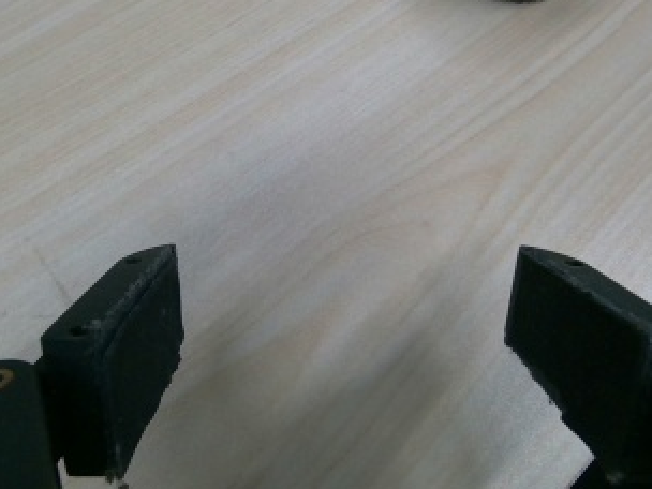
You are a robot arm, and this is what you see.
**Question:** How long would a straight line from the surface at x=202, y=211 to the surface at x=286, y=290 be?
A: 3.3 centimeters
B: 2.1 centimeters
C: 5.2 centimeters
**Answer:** A

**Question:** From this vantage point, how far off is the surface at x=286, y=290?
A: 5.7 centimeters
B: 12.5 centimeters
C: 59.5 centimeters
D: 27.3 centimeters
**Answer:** B

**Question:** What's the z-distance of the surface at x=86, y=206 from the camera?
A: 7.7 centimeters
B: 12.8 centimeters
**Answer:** B

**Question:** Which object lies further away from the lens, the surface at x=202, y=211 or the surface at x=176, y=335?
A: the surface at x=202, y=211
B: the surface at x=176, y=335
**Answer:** A

